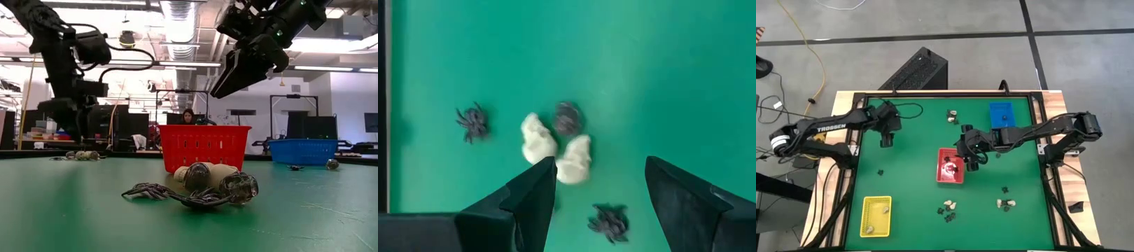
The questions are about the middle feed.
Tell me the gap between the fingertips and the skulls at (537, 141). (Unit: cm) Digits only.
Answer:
4.4
